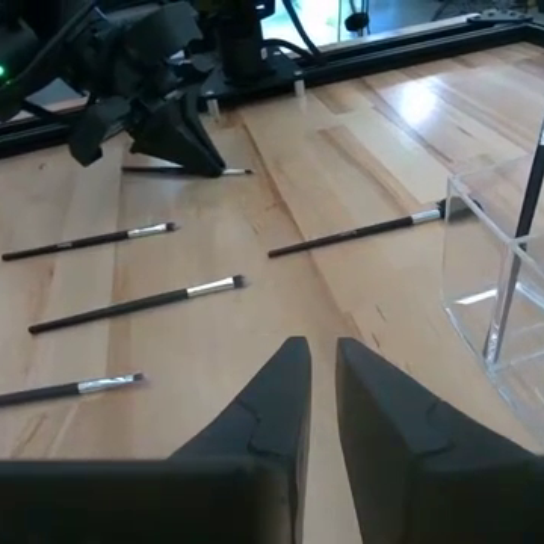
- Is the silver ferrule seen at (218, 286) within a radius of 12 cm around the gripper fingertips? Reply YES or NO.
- NO
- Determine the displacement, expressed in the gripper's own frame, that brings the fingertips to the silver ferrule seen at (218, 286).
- left: 4.9 cm, then down: 6.4 cm, then forward: 20.2 cm
